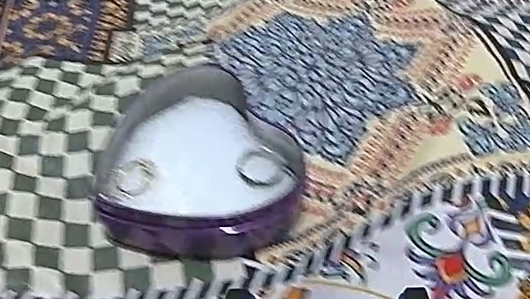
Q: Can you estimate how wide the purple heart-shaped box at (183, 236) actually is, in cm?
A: 9.9 cm
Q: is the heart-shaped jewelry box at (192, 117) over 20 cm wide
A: nope
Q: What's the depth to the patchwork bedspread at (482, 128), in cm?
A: 26.7 cm
